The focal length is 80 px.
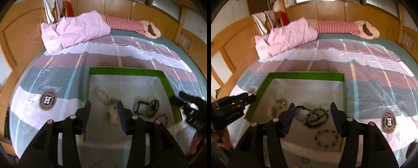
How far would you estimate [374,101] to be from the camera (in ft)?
0.68

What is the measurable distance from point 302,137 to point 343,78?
0.668 feet

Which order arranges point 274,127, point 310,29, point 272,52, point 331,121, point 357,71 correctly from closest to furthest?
point 274,127
point 331,121
point 357,71
point 272,52
point 310,29

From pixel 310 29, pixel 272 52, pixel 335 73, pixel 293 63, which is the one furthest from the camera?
pixel 310 29

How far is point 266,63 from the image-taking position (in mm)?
489

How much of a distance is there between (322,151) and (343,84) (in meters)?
0.19

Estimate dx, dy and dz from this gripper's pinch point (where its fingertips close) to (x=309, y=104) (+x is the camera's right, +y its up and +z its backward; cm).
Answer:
(-1.4, -2.8, -11.8)

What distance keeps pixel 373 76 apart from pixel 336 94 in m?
0.20

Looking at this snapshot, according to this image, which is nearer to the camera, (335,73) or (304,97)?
(335,73)

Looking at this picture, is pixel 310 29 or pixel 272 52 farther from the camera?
pixel 310 29

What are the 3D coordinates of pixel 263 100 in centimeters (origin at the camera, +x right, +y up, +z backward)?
(-18.7, -6.2, -25.2)

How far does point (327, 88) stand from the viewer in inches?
10.80

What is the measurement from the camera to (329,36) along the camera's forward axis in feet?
2.27

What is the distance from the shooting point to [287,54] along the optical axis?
516mm

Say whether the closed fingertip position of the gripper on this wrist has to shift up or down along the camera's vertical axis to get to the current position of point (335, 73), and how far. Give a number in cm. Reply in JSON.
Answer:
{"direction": "up", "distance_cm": 6.9}

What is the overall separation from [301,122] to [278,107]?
0.09 meters

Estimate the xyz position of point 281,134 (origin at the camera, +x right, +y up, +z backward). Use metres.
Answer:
(-0.028, -0.045, -0.057)

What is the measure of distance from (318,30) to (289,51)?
49.9 cm

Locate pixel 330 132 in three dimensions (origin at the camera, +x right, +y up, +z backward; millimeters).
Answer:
(46, -128, -180)

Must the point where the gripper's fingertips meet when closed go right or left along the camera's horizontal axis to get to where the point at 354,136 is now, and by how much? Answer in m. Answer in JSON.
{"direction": "right", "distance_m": 0.034}

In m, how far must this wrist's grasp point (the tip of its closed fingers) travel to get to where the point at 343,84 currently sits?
0.12

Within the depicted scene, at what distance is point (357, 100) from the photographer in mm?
227

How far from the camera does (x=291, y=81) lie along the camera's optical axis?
288mm

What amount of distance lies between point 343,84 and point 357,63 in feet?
0.60

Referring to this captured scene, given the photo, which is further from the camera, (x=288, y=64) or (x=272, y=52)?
(x=272, y=52)

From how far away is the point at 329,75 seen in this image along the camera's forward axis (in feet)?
0.77

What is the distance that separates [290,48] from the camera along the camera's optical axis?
563 millimetres
